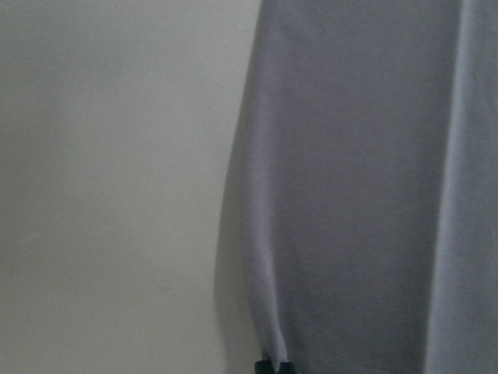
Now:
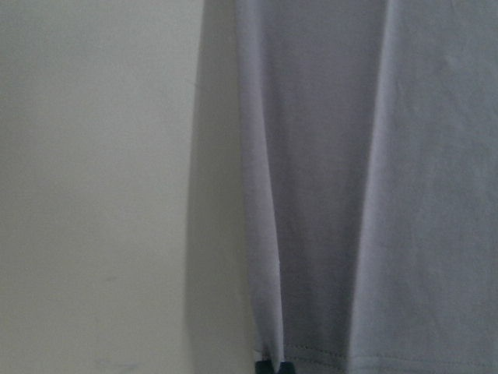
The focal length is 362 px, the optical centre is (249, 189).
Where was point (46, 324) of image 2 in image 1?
[96, 335]
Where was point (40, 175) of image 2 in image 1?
[91, 174]
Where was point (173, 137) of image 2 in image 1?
[230, 133]
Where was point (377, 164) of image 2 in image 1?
[454, 164]
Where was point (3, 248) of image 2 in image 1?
[52, 251]
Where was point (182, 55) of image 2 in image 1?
[240, 44]
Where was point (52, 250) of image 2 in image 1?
[103, 255]
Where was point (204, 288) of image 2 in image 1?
[264, 299]
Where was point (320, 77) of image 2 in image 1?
[390, 67]
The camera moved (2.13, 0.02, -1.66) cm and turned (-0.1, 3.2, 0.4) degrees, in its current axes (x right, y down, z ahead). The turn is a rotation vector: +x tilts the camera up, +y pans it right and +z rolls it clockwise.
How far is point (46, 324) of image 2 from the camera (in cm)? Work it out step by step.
Match in image 1: (96, 335)
Lens distortion: small
Corrected for the turn = (96, 335) rotated by (0.1, -3.2, -0.4) degrees = (73, 339)
Parallax in x = 73 - 46 = 27 px
Pixels from centre = 73 - 249 = -176 px
Depth = (focal length * move right - pixels from centre * move ahead) / parallax = (362 * 2.13 - (-176) * (-1.66)) / 27 = (771.06 - 292.16) / 27 = 478.9 / 27 = 17.7 cm
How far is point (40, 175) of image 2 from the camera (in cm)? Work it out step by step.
Match in image 1: (91, 174)
Lens distortion: small
Corrected for the turn = (91, 174) rotated by (0.1, -3.2, -0.4) degrees = (66, 174)
Parallax in x = 66 - 40 = 26 px
Pixels from centre = 66 - 249 = -183 px
Depth = (focal length * move right - pixels from centre * move ahead) / parallax = (362 * 2.13 - (-183) * (-1.66)) / 26 = (771.06 - 303.78) / 26 = 467.28 / 26 = 18.0 cm
